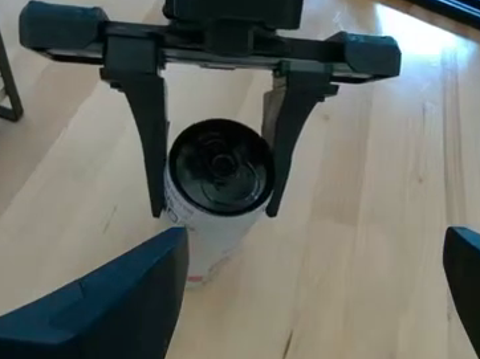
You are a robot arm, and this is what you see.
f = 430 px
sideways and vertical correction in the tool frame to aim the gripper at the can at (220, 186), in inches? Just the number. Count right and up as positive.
(-1.4, -1.0)
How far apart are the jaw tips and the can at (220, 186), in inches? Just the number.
4.4
